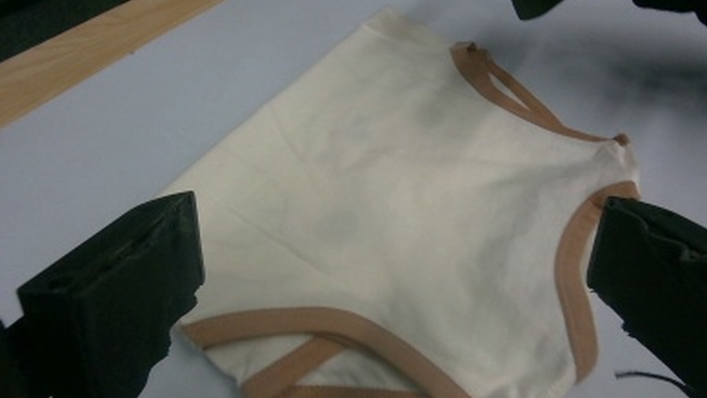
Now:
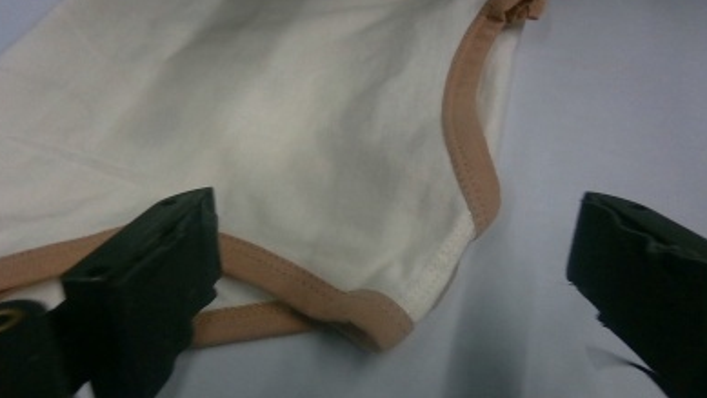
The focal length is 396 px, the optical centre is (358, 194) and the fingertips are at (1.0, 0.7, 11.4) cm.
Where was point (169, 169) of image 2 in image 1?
[347, 267]
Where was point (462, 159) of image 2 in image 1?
[574, 323]
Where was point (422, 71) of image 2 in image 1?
[541, 236]
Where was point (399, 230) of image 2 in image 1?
[517, 361]
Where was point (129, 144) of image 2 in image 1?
[315, 236]
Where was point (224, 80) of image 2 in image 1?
[388, 201]
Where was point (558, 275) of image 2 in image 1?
out of view
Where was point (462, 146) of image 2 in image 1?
[574, 313]
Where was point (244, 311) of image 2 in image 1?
[398, 395]
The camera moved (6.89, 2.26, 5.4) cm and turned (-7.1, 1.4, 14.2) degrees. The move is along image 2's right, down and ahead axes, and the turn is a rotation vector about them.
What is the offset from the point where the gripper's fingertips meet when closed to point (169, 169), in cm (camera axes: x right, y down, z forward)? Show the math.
In image 1: (347, 267)
Lens distortion: small
Without the rotation = (347, 267) rotated by (7.1, -1.4, -14.2) degrees = (350, 219)
Shift in x = 350 - 169 = 181 px
Pixels from centre = 350 - 358 = -8 px
Depth = (focal length * move right - pixels from centre * move ahead) / shift = (396 * 6.89 - (-8) * 5.4) / 181 = (2728.44 - (-43.2)) / 181 = 2771.64 / 181 = 15.3 cm
Right of the camera = (x - centre x) * depth / focal length = (169 - 358) * 15.3 / 396 = -7.3 cm
Down from the camera = (y - centre y) * depth / focal length = (169 - 194) * 15.3 / 396 = -1.0 cm
From the fingertips = (right, down, depth) - fingertips = (-7.3, -1.0, 15.3) - (1.0, 0.7, 11.4) = (-8.3, -1.7, 3.9) cm
If I closed now, would that point be between the fingertips? no
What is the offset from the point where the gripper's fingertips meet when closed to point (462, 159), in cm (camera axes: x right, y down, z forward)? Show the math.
In image 1: (574, 323)
Lens distortion: small
Without the rotation = (574, 323) rotated by (7.1, -1.4, -14.2) degrees = (575, 217)
Shift in x = 575 - 462 = 113 px
Pixels from centre = 575 - 358 = 217 px
Depth = (focal length * move right - pixels from centre * move ahead) / shift = (396 * 6.89 - 217 * 5.4) / 113 = (2728.44 - 1171.8) / 113 = 1556.64 / 113 = 13.8 cm
Right of the camera = (x - centre x) * depth / focal length = (462 - 358) * 13.8 / 396 = 3.6 cm
Down from the camera = (y - centre y) * depth / focal length = (159 - 194) * 13.8 / 396 = -1.2 cm
From the fingertips = (right, down, depth) - fingertips = (3.6, -1.2, 13.8) - (1.0, 0.7, 11.4) = (2.6, -1.9, 2.4) cm
If I closed now, would that point be between the fingertips? no
